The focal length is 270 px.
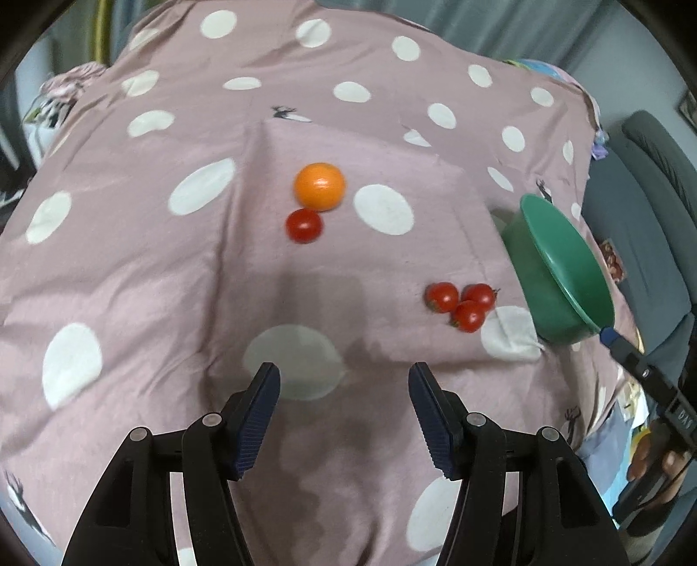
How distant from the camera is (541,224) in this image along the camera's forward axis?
31.3 cm

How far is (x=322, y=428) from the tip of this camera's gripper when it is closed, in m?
0.041

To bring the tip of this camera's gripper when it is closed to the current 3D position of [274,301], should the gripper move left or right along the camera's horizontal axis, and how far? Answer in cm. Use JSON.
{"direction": "left", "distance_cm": 5.1}

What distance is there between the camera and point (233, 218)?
18.3 cm

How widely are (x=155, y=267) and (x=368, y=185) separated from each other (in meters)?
0.230

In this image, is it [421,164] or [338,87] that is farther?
[338,87]

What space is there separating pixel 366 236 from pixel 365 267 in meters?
0.037

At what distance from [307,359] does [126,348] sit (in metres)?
0.128

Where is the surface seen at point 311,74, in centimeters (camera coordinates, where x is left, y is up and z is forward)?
(6.7, 42.7, 37.9)

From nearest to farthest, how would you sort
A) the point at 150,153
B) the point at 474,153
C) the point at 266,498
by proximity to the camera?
the point at 266,498
the point at 150,153
the point at 474,153

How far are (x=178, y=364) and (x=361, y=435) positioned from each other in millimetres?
111

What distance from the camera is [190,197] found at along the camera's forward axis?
0.192m

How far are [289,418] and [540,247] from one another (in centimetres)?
25.7

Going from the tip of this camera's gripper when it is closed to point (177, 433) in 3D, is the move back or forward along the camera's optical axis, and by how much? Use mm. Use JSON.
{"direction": "back", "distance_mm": 63}

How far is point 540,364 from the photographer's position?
20.0cm

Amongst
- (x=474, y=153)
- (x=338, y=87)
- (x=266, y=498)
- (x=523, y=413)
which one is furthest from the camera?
(x=474, y=153)

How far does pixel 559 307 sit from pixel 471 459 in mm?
231

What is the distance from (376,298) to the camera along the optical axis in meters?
0.218

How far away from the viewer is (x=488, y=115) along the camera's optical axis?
45.9cm

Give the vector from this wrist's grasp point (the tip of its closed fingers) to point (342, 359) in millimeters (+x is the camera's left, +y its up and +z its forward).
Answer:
(2, -9, 54)

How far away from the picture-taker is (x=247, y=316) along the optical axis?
174 millimetres

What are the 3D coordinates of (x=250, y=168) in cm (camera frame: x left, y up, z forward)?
(8.6, 11.6, 21.0)

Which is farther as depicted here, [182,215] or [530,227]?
[530,227]

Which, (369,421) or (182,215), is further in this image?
(182,215)

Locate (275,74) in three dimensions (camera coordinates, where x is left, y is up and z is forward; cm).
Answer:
(13.4, 42.1, 36.3)

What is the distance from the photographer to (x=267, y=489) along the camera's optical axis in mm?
121

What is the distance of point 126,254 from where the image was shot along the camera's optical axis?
0.526 feet
